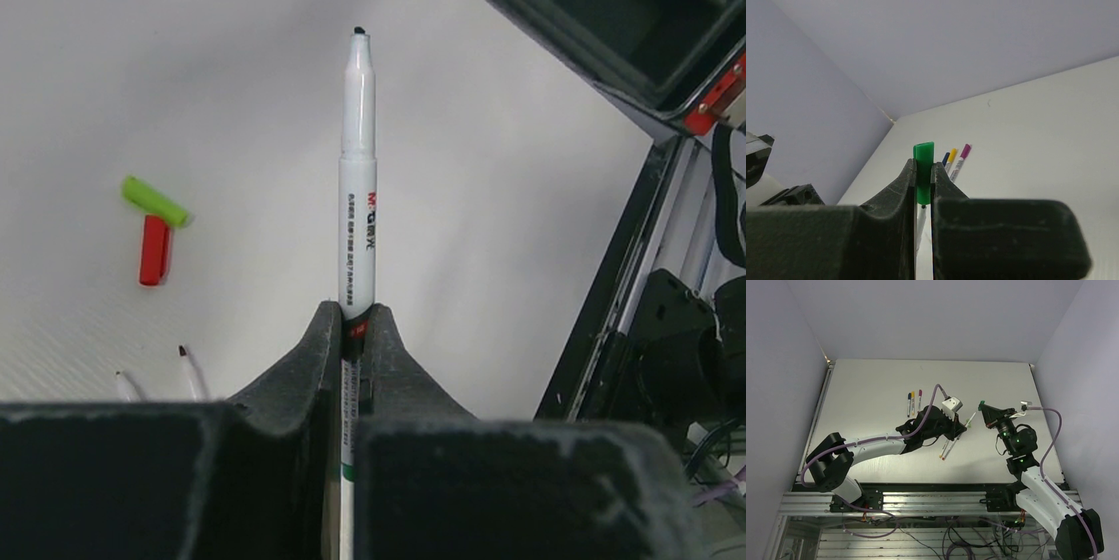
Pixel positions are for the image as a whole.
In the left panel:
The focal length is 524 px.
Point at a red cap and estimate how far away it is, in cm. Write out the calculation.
Pixel: (155, 252)
Endpoints: (151, 287), (158, 217)
Size in the image = sqrt((158 - 151)^2 + (287 - 217)^2) = 70 px
Physical size ≈ 4.3 cm
Distance = focal length * physical size / size in the image = 524 * 4.3 / 70 = 32.2 cm
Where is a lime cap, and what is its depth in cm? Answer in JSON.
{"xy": [155, 199], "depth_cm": 31.7}
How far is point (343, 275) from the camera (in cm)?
13.6
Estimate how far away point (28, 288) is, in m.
0.28
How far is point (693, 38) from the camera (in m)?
0.11
